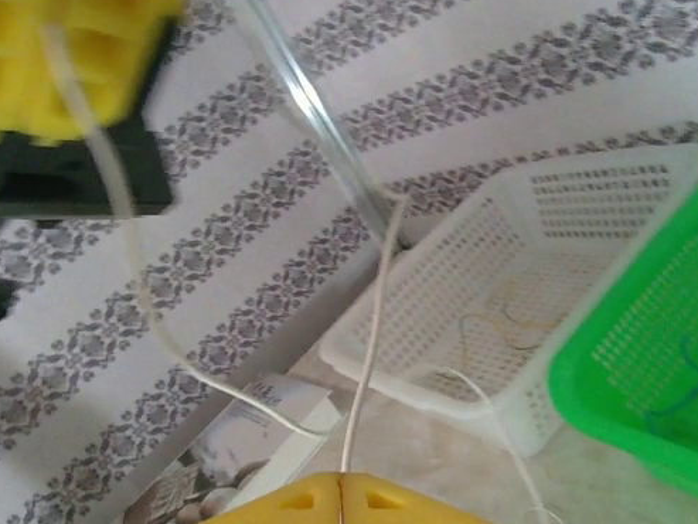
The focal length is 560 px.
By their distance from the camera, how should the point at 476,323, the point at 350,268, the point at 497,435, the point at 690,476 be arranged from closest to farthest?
1. the point at 690,476
2. the point at 497,435
3. the point at 476,323
4. the point at 350,268

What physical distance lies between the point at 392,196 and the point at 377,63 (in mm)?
233

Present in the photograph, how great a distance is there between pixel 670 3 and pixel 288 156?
0.543 meters

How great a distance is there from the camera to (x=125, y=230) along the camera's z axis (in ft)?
2.436

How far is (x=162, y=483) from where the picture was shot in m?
0.656

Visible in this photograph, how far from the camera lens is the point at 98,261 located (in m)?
0.724

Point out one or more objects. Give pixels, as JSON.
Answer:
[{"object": "cables", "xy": [373, 343]}]

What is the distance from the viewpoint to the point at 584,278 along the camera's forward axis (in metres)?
0.603

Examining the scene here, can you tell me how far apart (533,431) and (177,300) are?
0.531 m

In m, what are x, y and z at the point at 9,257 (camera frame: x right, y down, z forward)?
(-0.414, -0.006, 0.663)

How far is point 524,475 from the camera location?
43.9cm

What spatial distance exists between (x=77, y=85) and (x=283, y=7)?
0.790m

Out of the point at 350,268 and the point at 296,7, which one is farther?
the point at 350,268

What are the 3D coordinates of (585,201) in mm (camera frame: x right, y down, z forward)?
(262, -66, 627)

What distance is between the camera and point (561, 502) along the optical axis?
408mm

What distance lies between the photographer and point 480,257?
0.677 metres

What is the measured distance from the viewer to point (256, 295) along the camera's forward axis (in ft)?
2.811

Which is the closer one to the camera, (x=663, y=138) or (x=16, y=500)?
(x=663, y=138)
